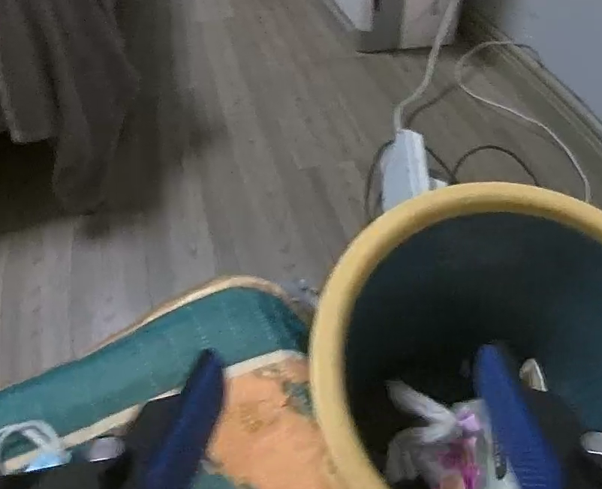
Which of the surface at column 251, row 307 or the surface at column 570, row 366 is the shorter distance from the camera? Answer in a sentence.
Between the surface at column 251, row 307 and the surface at column 570, row 366, the one more in the foreground is the surface at column 251, row 307.
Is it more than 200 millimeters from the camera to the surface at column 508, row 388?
No
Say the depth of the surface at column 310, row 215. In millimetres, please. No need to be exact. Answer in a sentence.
The distance from the camera to the surface at column 310, row 215 is 635 millimeters.
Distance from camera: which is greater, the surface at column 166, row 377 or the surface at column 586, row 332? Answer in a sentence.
Between the surface at column 166, row 377 and the surface at column 586, row 332, the one lying at greater depth is the surface at column 586, row 332.
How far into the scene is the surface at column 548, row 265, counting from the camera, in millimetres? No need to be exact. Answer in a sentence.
The distance between the lens and the surface at column 548, row 265 is 316 millimeters.
